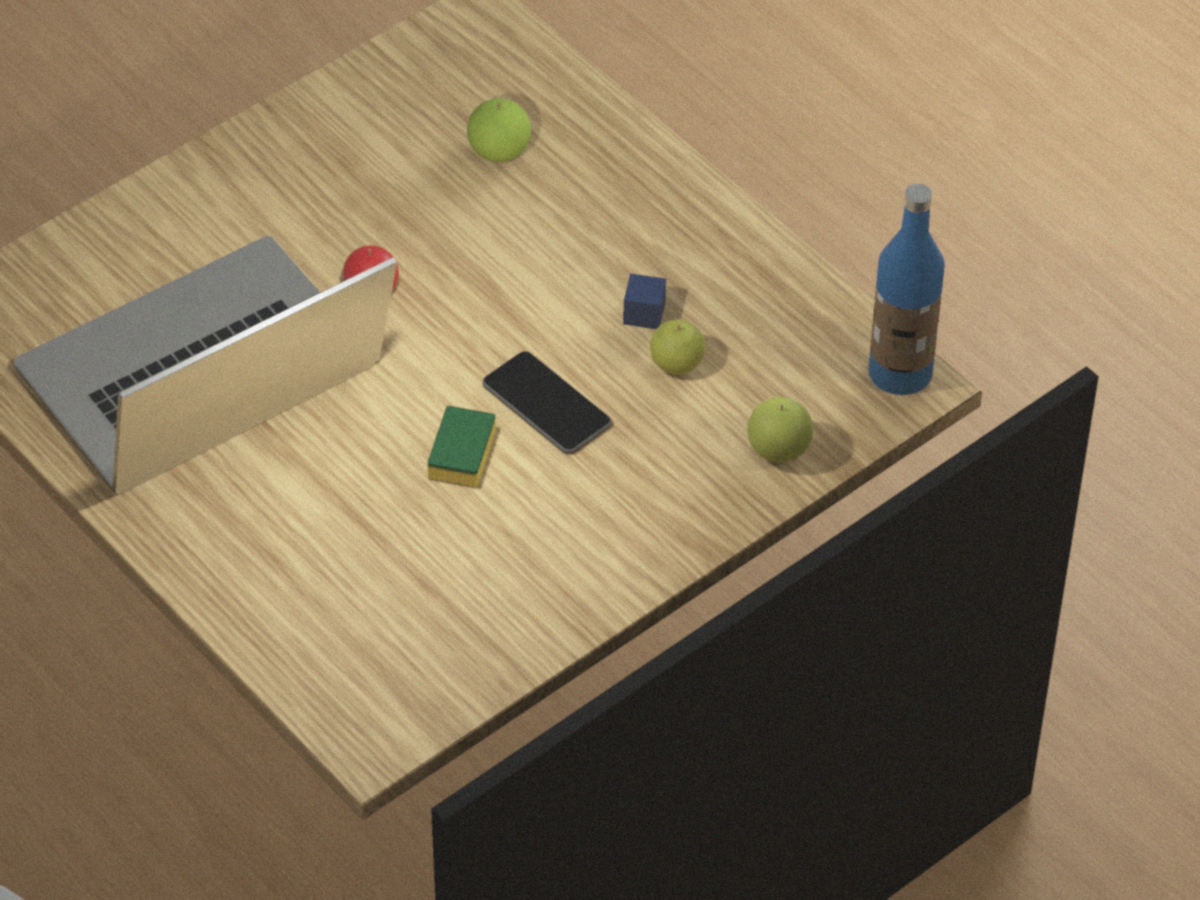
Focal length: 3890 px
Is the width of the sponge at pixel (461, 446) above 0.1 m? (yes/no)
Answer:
no
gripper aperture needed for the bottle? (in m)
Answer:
0.07
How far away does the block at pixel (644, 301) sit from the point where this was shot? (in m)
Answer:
4.57
